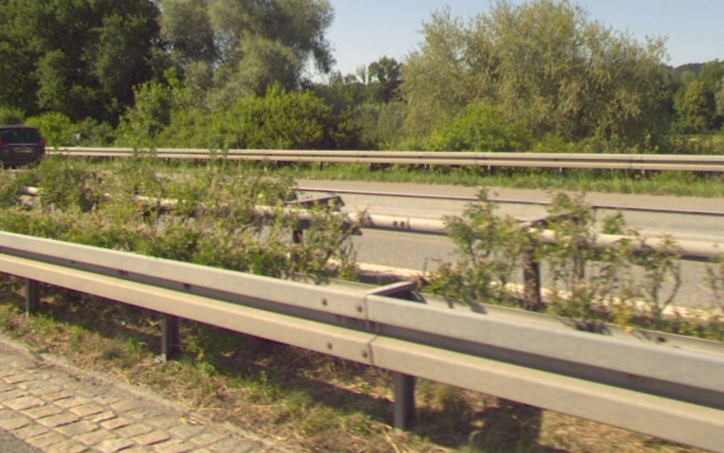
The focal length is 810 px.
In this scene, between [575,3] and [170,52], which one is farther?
[170,52]

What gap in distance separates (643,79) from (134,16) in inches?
1477

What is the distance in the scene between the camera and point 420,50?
1451 inches

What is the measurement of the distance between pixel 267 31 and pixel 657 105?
109 ft

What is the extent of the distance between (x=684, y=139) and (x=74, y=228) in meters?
27.6

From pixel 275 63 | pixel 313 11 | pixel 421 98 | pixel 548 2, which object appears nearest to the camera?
pixel 548 2

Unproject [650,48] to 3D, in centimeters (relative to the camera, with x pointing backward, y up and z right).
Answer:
(-3224, 703, 1183)

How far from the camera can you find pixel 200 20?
183 ft

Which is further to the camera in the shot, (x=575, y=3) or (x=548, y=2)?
(x=548, y=2)

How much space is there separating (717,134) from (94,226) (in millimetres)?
27675

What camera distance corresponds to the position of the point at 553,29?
34.2 m

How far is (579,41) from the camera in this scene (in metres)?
32.0

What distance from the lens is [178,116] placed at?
126 feet

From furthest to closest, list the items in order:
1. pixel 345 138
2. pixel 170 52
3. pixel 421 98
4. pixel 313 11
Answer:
pixel 313 11 > pixel 170 52 > pixel 421 98 > pixel 345 138

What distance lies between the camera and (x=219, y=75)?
53.5 meters

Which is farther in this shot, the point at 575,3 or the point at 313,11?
the point at 313,11

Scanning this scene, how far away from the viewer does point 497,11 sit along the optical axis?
1341 inches

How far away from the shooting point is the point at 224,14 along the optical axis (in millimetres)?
54257

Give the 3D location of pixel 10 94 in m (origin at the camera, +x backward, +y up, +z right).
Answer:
(-56.25, 8.85, -24.01)

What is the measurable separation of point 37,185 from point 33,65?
55595mm

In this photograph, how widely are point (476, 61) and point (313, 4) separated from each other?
97.1 ft

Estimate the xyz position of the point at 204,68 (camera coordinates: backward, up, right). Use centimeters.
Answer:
(-5451, 1036, -1060)

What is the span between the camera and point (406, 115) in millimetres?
40189
